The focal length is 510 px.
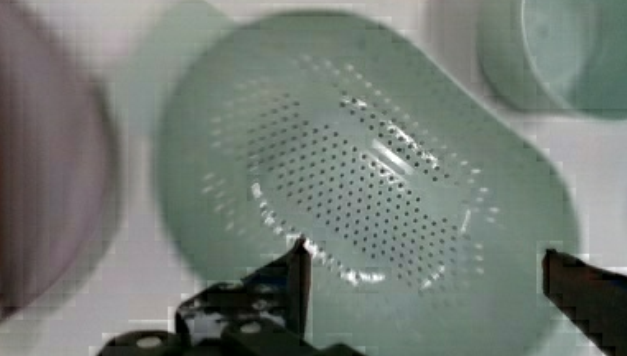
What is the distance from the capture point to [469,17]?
1.084 feet

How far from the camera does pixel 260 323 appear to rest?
4.12 inches

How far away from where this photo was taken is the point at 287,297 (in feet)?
0.393

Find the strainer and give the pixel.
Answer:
(366,200)

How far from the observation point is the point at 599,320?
13.9cm

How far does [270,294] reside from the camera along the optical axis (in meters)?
0.123

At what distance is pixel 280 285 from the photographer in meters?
0.127

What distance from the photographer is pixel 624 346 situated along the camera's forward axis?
4.99 inches

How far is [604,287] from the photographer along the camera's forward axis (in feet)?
0.449
